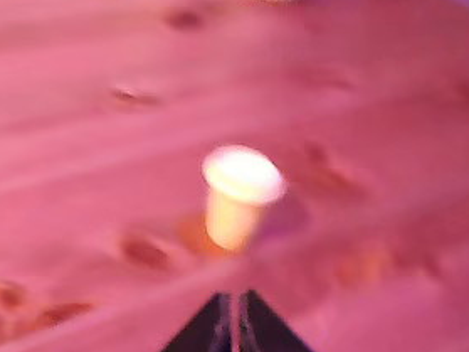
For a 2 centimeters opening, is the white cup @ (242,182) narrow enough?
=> No
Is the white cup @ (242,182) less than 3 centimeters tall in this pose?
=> No
